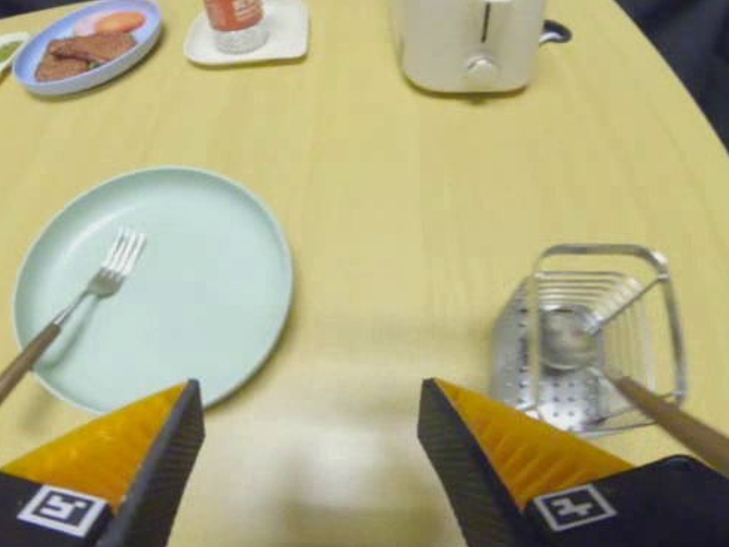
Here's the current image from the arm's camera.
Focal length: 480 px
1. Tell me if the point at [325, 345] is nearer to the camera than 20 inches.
Yep.
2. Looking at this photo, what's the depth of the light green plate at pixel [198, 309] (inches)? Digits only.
11.8
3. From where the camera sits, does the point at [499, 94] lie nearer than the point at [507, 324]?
Nope.
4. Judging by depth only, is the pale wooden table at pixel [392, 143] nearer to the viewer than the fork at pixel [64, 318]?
Nope.
